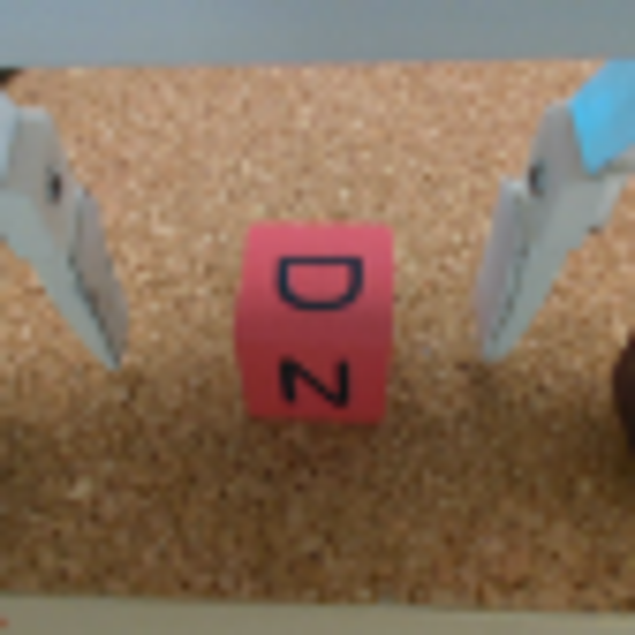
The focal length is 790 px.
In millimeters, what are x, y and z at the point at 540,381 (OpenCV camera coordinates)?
(55, 16, 203)

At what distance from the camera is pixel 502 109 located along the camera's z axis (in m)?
0.266

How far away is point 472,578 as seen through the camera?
0.571 ft

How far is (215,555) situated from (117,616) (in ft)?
0.077

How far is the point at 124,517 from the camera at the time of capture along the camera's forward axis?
7.21 inches

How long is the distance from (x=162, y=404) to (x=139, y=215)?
0.067 m

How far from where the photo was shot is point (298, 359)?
0.578 feet

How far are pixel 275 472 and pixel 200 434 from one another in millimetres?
21

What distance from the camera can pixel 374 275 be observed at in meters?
0.178

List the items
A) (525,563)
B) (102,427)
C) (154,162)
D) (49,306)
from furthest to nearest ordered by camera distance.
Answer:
(154,162) > (49,306) > (102,427) > (525,563)

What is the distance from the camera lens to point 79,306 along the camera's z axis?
0.572 ft

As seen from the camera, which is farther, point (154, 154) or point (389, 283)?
point (154, 154)

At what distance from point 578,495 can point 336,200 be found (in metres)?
0.111

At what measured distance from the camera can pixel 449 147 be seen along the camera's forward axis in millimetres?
255

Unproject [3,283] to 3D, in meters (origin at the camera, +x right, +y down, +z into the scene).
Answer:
(-0.090, -0.010, 0.224)

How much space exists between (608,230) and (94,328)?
0.483 feet

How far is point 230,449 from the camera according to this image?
193 millimetres

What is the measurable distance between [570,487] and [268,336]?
0.079 m

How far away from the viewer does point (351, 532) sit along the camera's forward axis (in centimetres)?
18.0

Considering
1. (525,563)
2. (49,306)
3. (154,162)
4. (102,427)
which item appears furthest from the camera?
(154,162)

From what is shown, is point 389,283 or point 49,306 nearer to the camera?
point 389,283

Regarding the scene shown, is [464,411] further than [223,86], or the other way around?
[223,86]

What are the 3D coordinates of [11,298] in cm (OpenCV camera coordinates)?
(-8.6, -0.6, 22.1)
